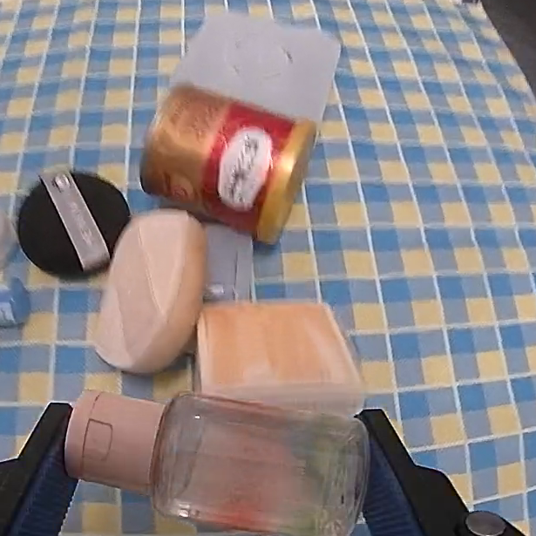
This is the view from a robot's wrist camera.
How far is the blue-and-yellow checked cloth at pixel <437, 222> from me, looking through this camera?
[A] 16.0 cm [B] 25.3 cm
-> [B]
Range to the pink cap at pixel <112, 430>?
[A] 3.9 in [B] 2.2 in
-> [A]
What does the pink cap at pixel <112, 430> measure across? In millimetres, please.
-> 17 mm
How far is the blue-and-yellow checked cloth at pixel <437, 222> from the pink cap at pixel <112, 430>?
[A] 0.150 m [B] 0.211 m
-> [B]
